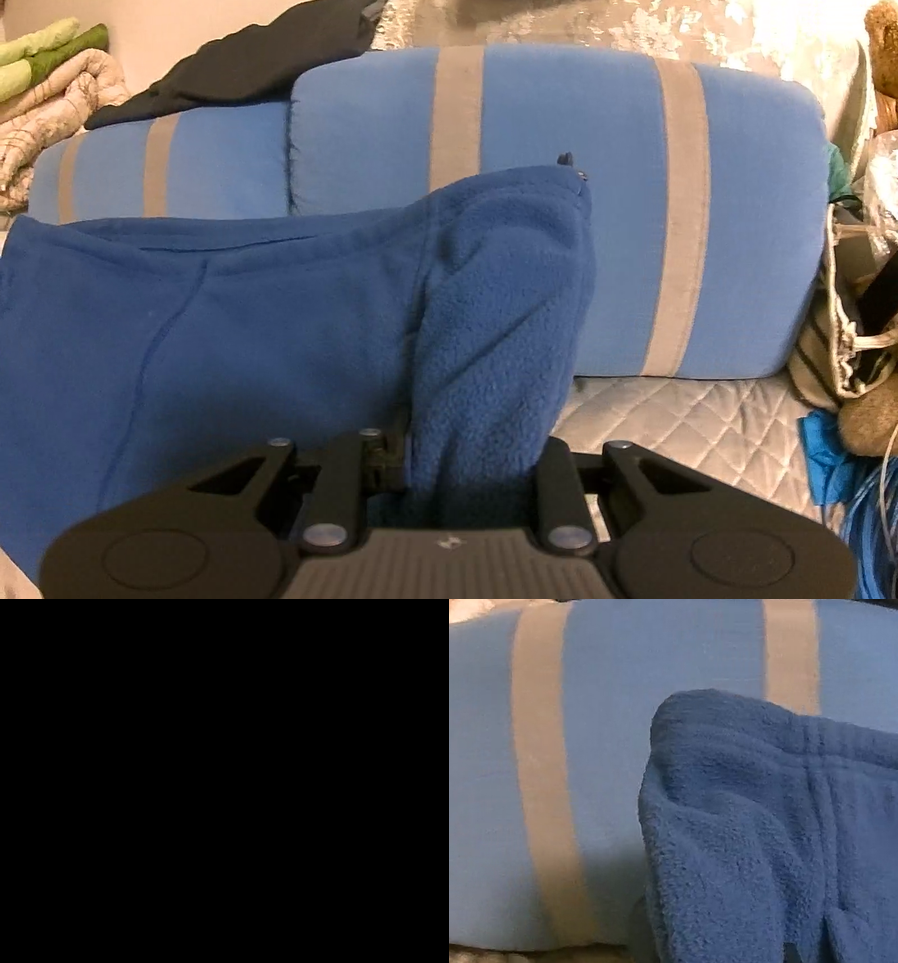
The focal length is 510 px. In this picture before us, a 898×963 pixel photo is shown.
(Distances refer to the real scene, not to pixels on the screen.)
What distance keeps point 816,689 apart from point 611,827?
190 millimetres

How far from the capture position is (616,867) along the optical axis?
0.396m

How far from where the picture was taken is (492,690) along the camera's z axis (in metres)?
0.389

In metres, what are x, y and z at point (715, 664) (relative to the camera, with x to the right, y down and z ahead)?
(0.030, -0.089, 0.374)

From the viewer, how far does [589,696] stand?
0.381 m

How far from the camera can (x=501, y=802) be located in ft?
1.288

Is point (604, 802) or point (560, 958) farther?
point (560, 958)

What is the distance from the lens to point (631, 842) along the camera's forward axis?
0.391m

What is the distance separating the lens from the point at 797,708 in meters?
0.370

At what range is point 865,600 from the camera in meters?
0.377

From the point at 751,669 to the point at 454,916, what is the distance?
327 mm

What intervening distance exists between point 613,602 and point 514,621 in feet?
0.281

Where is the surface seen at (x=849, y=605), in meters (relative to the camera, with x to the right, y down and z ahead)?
(0.136, -0.146, 0.373)

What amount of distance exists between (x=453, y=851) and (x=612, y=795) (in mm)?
150

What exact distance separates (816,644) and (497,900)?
33.5 cm

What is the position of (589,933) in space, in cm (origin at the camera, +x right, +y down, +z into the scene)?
(-7.5, 13.1, 42.3)

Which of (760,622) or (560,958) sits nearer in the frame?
(760,622)

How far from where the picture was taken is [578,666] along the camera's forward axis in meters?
0.382

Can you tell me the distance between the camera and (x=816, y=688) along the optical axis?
1.210ft

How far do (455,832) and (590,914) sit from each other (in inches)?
5.33
